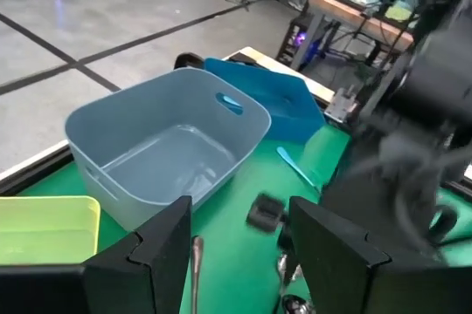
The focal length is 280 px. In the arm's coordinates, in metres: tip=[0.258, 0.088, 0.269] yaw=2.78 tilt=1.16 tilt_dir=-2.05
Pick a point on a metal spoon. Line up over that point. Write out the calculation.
Metal spoon: at (197, 242)
Where the gripper would land: below the picture
Gap right in the picture ~ 0.035 m
Gap up in the picture ~ 0.135 m
Picture right, in the arm's axes = (cos(yaw), sin(yaw)) = (cos(2.78), sin(2.78)) = (-0.935, 0.354)
Picture up, in the arm's axes = (-sin(yaw), cos(yaw)) = (-0.354, -0.935)
Move = gap right * picture right + gap up * picture up = 0.035 * (-0.935, 0.354) + 0.135 * (-0.354, -0.935) = (-0.081, -0.114) m
New position = tip + move = (0.258, 0.088) + (-0.081, -0.114) = (0.177, -0.026) m
Length of the move = sqrt((-0.081)**2 + (-0.114)**2) = 0.140 m
Lined up already (within 0.02 m)? 0.140 >= 0.02, so no
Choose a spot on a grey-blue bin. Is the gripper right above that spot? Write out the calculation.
Grey-blue bin: at (163, 143)
Where the gripper would land: below the picture
Gap right in the picture ~ -0.038 m
Gap up in the picture ~ 0.318 m
Picture right, in the arm's axes = (cos(yaw), sin(yaw)) = (cos(2.78), sin(2.78)) = (-0.935, 0.354)
Picture up, in the arm's axes = (-sin(yaw), cos(yaw)) = (-0.354, -0.935)
Move = gap right * picture right + gap up * picture up = -0.038 * (-0.935, 0.354) + 0.318 * (-0.354, -0.935) = (-0.077, -0.311) m
New position = tip + move = (0.258, 0.088) + (-0.077, -0.311) = (0.181, -0.223) m
Length of the move = sqrt((-0.077)**2 + (-0.311)**2) = 0.320 m
Lined up (within 0.02 m)? 0.320 >= 0.02, so no
